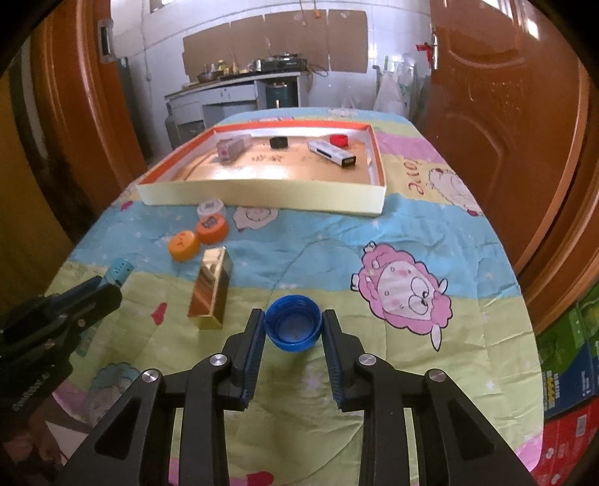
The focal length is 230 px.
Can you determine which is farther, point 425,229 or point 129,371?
point 425,229

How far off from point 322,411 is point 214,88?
2.01 meters

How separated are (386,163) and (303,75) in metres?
1.56

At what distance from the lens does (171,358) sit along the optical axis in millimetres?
127

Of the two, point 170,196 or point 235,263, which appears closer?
point 235,263

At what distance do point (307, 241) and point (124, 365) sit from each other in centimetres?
17.9

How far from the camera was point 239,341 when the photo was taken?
0.309 ft

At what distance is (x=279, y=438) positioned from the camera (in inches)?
3.70

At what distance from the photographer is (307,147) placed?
13.09 inches

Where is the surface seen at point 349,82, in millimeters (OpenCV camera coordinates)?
(475, -1523, 1560)

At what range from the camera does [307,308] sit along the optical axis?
12.3cm

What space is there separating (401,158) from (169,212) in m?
0.34

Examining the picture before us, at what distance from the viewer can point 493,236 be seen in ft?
0.61

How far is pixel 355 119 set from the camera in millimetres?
476

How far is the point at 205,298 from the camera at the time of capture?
0.14 m

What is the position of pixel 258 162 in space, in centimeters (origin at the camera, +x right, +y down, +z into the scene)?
(-5.2, -13.2, 30.3)

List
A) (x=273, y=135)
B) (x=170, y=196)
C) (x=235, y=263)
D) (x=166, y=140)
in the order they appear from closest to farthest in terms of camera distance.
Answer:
(x=235, y=263) < (x=170, y=196) < (x=273, y=135) < (x=166, y=140)

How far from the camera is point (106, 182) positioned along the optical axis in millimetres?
278

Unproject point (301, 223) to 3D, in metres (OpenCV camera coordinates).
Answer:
(0.005, -0.029, 0.208)

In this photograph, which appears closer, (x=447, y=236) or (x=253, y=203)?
(x=447, y=236)

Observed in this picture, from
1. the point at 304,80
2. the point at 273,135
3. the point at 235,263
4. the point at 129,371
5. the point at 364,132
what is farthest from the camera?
the point at 304,80

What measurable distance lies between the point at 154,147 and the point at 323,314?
3224 mm

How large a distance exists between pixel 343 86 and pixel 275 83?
61.7cm
